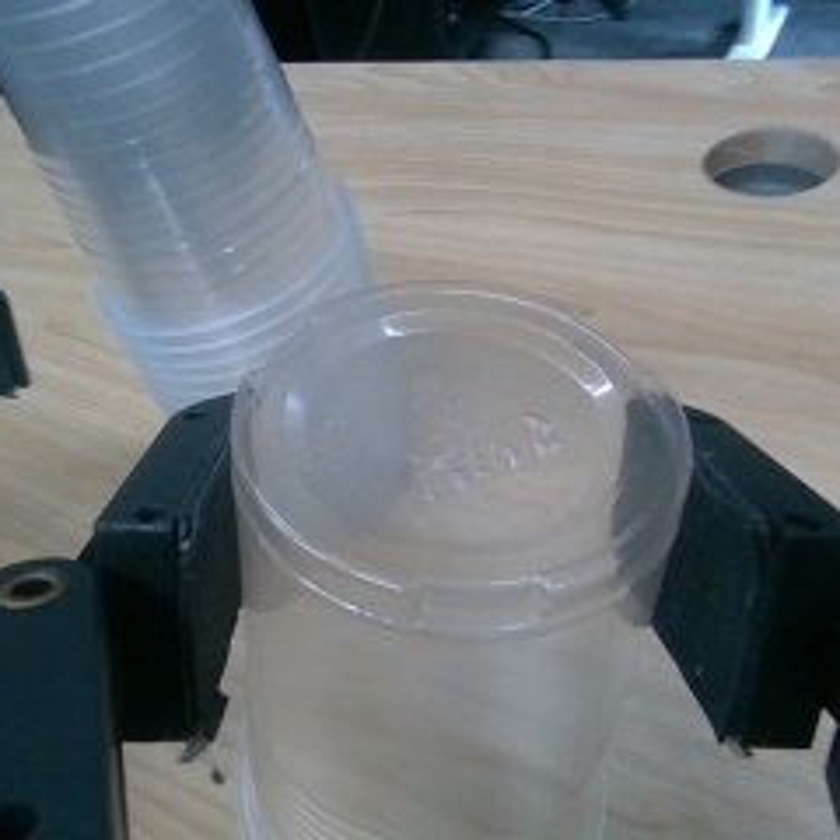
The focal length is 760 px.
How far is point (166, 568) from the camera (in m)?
0.07
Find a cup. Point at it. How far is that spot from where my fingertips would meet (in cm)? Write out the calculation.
Where the fingertips would meet: pixel (422, 463), depth ~ 11.2 cm
Cup: pixel (460, 442), depth ~ 8.8 cm
Forward = object depth - fingertip depth = 8.8 - 11.2 = -2.4 cm
Right of the fingertips ~ 0.2 cm
Down from the fingertips ~ -0.4 cm
Total distance = sqrt(forward**2 + right**2 + down**2) = sqrt((-2.4)**2 + 0.2**2 + (-0.4)**2) = 2.4 cm
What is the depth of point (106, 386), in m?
0.32
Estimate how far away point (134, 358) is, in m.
0.19
